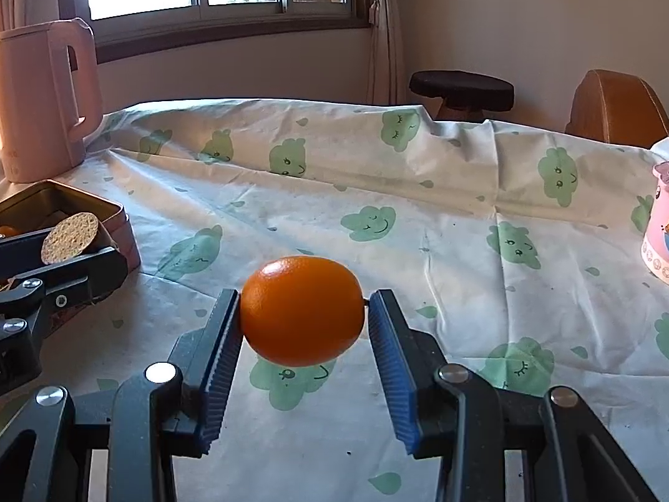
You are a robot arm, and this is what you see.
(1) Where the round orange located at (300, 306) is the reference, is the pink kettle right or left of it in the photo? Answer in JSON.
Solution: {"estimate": "left"}
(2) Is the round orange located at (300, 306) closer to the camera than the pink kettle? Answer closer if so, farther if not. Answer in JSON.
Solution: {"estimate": "closer"}
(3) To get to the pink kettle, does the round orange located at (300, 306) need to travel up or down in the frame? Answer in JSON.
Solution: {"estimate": "up"}
